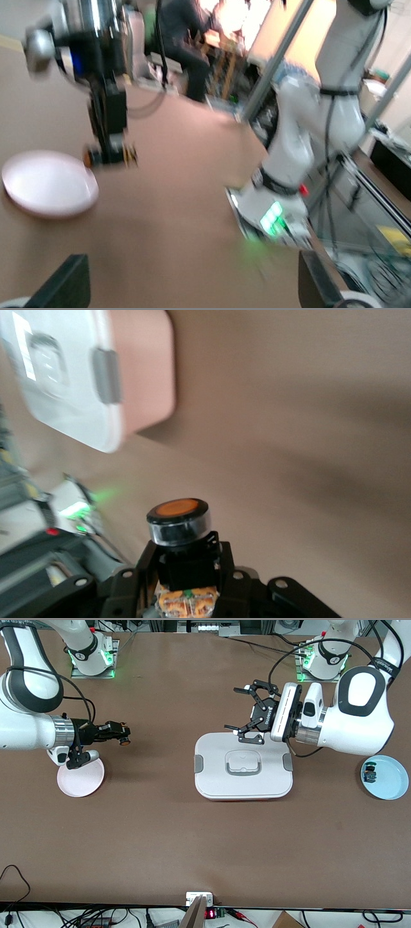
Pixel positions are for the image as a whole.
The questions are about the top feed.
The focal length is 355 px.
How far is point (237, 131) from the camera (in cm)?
150.2
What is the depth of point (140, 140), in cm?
109.6
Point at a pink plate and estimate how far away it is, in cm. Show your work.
Pixel: (49, 185)
Opposite edges: (3, 184), (97, 184)
Size in pixels = 97 - 3 = 94 px
Real size: about 18.6 cm
Distance from the camera = focal length * real size / size in pixels = 355 * 18.6 / 94 = 70.2 cm
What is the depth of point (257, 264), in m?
0.823
